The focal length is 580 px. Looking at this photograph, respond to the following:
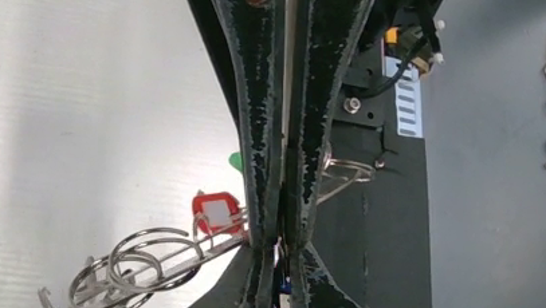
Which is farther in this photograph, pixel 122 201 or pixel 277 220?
pixel 122 201

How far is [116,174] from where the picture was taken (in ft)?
1.31

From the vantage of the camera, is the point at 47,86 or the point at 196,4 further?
the point at 47,86

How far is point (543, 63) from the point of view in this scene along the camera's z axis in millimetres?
630

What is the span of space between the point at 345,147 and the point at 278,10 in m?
0.39

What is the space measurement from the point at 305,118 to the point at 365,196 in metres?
0.38

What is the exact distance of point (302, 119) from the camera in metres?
0.11

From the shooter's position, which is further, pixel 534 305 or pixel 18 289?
pixel 534 305

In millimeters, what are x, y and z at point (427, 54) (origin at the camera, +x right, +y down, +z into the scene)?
(147, -95, 555)

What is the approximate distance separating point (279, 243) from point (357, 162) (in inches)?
14.22

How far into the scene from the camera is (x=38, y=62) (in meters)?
0.40

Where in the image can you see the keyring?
(141, 264)

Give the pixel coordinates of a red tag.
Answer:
[217,214]

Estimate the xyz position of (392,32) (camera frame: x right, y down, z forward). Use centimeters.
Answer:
(11.3, -11.4, 55.2)

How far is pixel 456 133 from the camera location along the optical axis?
1.798ft

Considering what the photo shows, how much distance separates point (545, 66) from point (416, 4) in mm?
265

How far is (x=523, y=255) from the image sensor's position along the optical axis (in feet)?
1.80

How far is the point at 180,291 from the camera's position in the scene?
15.73 inches

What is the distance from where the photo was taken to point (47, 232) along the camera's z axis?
1.223 ft
